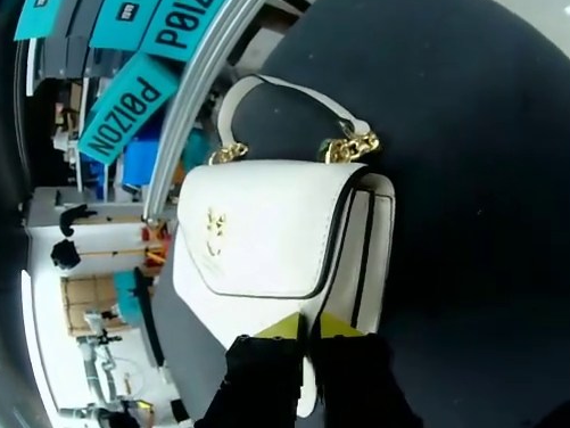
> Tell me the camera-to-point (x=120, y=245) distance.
The depth is 2927 mm.
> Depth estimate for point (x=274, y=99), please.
Roughly 204 mm from the viewpoint.
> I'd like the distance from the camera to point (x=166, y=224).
I'd say 3509 mm.
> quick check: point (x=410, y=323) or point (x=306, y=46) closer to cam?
Pretty sure it's point (x=410, y=323).
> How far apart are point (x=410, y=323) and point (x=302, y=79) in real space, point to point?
My estimate is 194 mm.
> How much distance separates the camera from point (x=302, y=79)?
Roughly 178 mm.
